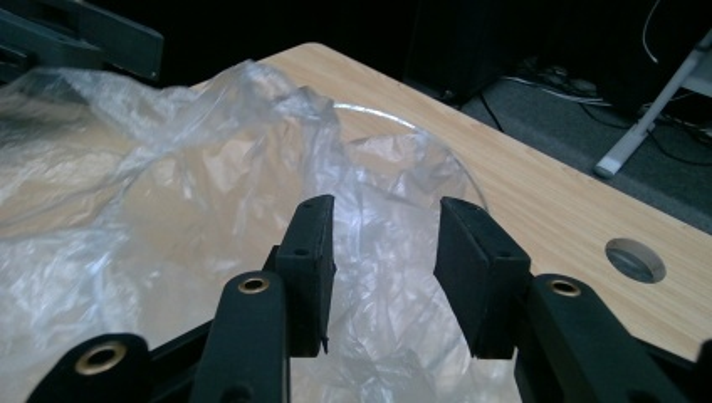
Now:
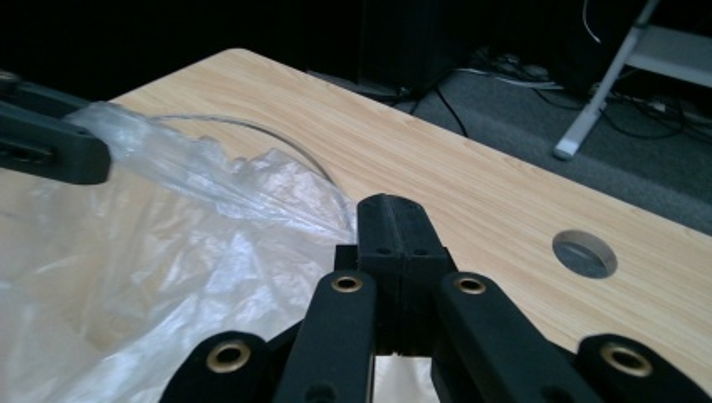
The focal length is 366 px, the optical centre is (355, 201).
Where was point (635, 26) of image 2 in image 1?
[697, 48]
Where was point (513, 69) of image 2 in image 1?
[559, 82]
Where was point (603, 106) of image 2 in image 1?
[651, 127]
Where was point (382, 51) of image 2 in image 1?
[431, 53]
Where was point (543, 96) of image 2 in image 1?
[588, 112]
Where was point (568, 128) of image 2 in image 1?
[612, 146]
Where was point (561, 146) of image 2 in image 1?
[603, 164]
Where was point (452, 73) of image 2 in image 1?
[498, 80]
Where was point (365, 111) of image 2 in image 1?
[434, 112]
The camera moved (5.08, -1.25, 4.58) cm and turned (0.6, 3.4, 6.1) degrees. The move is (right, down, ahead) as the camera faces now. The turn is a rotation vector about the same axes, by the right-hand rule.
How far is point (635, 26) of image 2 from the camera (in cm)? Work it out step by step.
Same point in image 1: (697, 48)
Lens distortion: small
Corrected for the turn = (697, 48) rotated by (-0.6, -3.4, -6.1) degrees = (640, 28)
Disparity in x = 640 − 635 = 5 px, too small to triangulate
Depth ≈ 132.9 cm
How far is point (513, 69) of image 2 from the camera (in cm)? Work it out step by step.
Same point in image 1: (559, 82)
Lens distortion: small
Corrected for the turn = (559, 82) rotated by (-0.6, -3.4, -6.1) degrees = (518, 70)
Disparity in x = 518 − 513 = 5 px, too small to triangulate
Depth ≈ 188.5 cm
